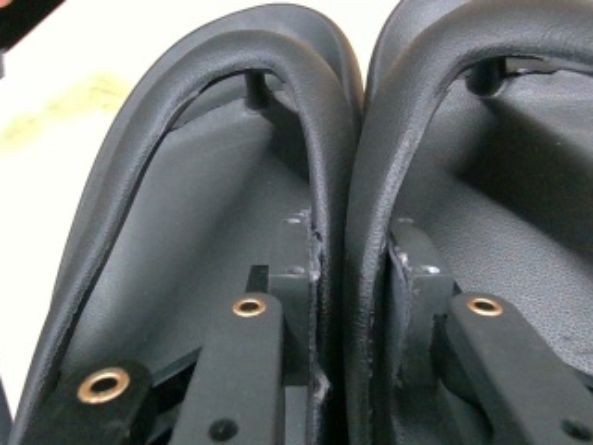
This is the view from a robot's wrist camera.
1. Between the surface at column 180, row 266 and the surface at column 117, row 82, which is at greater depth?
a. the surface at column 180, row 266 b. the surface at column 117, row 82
b
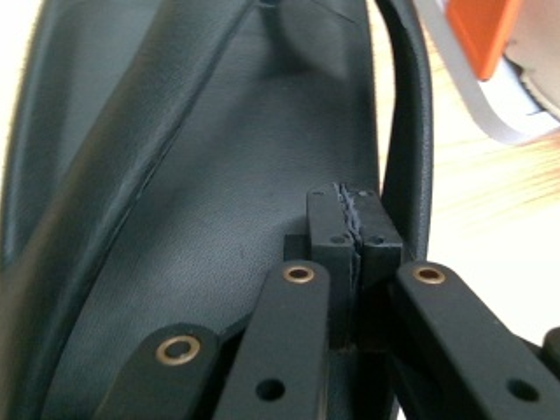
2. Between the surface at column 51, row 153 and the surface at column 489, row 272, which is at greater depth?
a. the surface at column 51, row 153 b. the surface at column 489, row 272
b
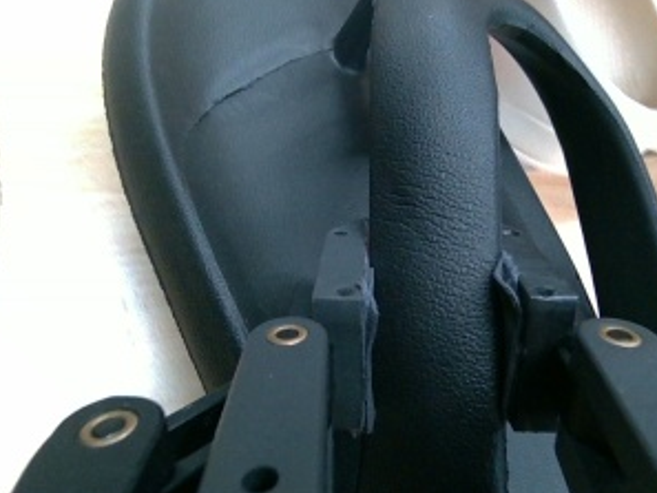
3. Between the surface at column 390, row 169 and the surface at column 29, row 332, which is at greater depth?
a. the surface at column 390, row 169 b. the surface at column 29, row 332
b
